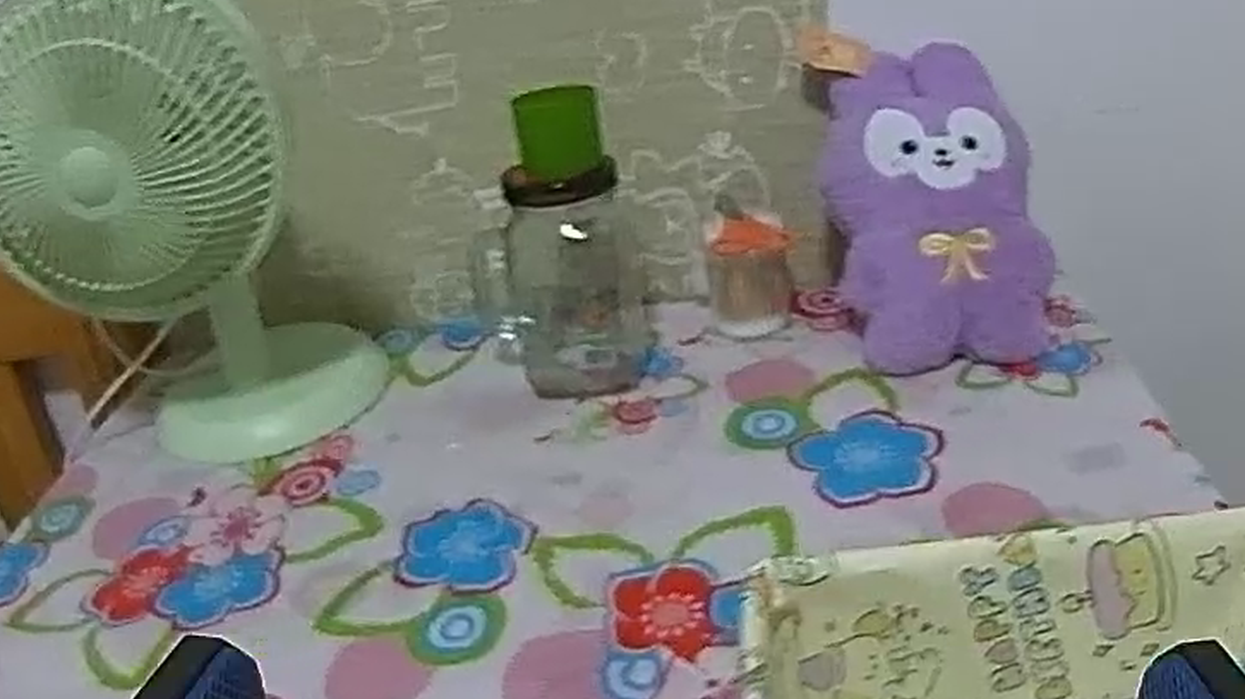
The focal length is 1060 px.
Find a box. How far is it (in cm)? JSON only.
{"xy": [930, 645], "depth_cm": 34.2}
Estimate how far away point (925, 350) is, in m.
0.635
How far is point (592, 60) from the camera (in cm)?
71.4
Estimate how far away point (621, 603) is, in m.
0.477
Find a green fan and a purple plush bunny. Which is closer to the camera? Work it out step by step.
Green fan: pixel (110, 119), depth: about 49.0 cm
Purple plush bunny: pixel (949, 274), depth: about 62.4 cm
Compare the depths: 49.0 < 62.4
Answer: green fan
